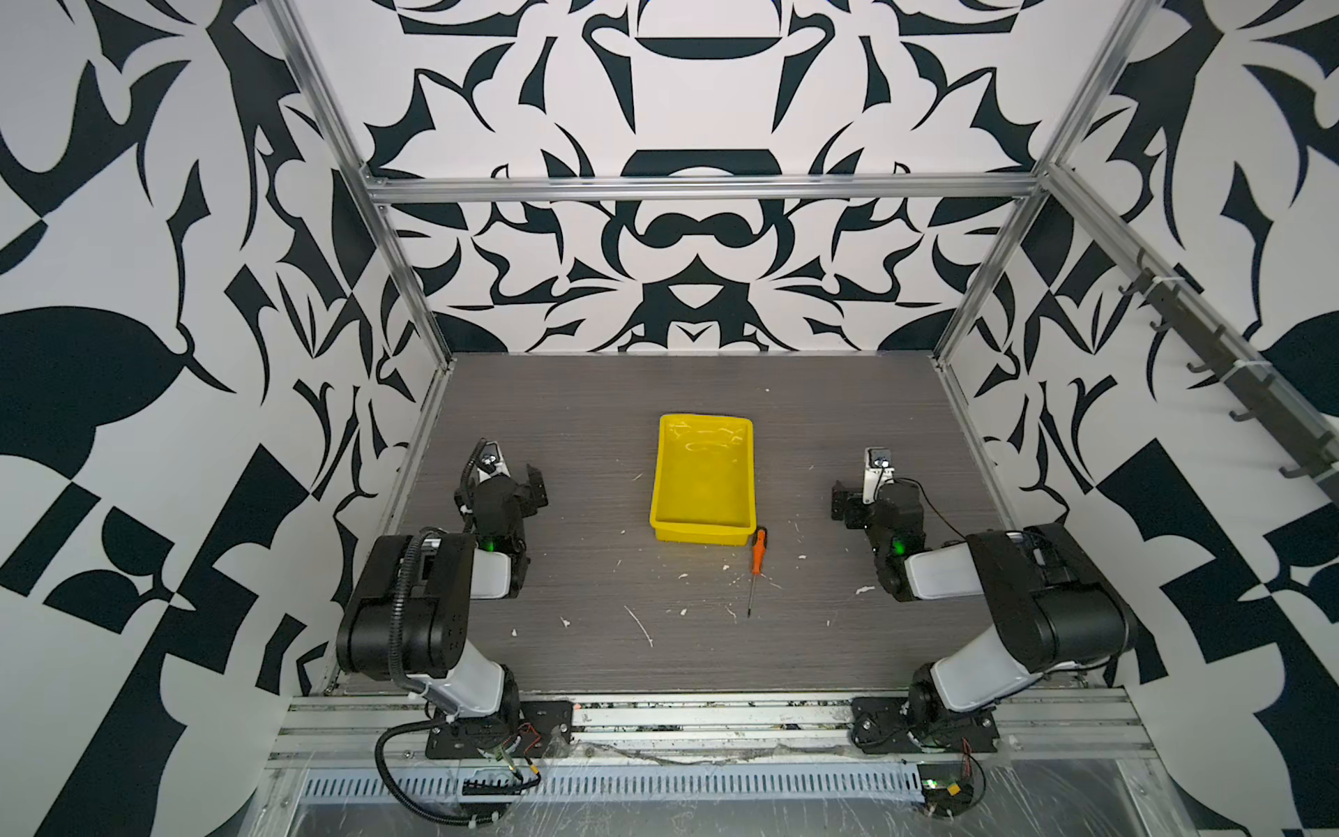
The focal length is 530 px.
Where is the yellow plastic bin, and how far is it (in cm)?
(703, 489), 101.8 cm
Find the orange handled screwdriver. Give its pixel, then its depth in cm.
(760, 535), 92.7 cm
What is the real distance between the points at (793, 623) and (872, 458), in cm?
29.4
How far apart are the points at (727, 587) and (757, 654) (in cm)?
11.3
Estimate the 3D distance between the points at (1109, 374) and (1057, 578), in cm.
45.9
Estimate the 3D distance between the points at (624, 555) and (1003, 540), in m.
0.59
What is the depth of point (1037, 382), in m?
0.97
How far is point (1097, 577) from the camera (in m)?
0.49
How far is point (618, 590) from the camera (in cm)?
90.6
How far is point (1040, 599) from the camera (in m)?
0.48
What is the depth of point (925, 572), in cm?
67.0
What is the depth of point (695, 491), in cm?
102.0
